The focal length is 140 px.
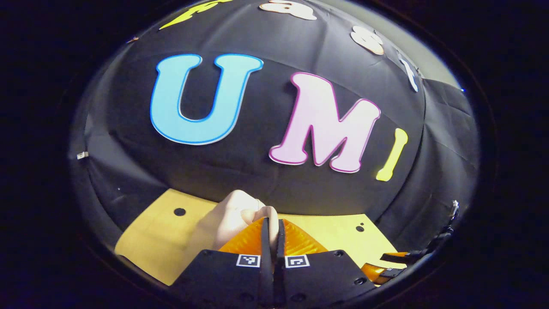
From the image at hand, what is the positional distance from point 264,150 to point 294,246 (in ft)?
1.041

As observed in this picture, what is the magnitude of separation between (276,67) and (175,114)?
0.301 meters

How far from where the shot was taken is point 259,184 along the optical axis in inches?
17.26

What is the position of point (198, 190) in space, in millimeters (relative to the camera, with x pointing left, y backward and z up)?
(294, -447, -140)

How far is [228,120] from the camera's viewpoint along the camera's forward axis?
1.059ft

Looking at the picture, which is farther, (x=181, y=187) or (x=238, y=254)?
(x=181, y=187)

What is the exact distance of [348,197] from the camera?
1.640 feet

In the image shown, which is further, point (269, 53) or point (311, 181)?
point (311, 181)

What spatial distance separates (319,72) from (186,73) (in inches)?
14.32

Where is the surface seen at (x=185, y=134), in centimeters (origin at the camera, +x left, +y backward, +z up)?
(25.5, -31.8, 7.3)

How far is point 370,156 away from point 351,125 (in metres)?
0.164

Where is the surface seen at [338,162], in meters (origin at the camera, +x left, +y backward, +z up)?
(-0.192, -0.411, -0.018)

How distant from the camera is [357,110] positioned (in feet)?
1.119

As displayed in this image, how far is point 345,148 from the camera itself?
392 mm

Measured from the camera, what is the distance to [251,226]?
114 millimetres

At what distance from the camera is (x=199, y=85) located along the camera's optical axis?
10.68 inches

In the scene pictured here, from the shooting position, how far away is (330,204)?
510 millimetres

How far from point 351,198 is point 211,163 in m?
0.554

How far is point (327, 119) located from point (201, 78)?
0.365 metres

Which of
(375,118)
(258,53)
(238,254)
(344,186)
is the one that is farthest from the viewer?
(344,186)

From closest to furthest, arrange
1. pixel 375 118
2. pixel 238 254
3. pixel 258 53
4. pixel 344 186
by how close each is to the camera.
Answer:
1. pixel 238 254
2. pixel 258 53
3. pixel 375 118
4. pixel 344 186

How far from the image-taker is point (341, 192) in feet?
1.574

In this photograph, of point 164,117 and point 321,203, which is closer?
point 164,117
